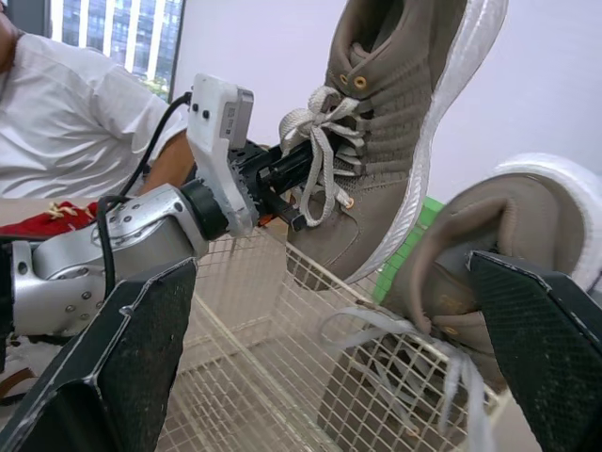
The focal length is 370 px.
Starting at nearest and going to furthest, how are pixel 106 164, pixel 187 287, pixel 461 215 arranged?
1. pixel 187 287
2. pixel 461 215
3. pixel 106 164

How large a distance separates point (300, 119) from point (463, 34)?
0.361 ft

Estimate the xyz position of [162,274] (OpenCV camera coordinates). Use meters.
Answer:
(-0.031, 0.010, 0.083)

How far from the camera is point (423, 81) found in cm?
20.7

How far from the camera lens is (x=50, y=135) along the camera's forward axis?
2.655ft

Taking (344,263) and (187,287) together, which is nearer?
(187,287)

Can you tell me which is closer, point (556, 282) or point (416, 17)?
point (556, 282)

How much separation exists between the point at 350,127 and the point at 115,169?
0.777 m

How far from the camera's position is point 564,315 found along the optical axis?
66mm

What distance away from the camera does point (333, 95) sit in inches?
9.57

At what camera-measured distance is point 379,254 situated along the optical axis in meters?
0.244

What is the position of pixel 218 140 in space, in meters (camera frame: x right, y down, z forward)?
(-0.051, -0.055, 0.232)

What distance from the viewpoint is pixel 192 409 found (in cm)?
32.6

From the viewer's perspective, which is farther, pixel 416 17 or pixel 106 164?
pixel 106 164

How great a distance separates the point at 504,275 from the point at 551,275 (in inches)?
0.44

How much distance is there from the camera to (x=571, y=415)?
0.212 feet

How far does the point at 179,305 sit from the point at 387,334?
0.164m

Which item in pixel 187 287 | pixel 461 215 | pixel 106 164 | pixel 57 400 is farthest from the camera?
pixel 106 164

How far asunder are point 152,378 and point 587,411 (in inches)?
3.10

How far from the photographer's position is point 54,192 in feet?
2.745

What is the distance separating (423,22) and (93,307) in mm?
255

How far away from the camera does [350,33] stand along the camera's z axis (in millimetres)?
224

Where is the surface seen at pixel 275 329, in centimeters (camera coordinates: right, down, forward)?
(-2.9, 11.9, 43.3)
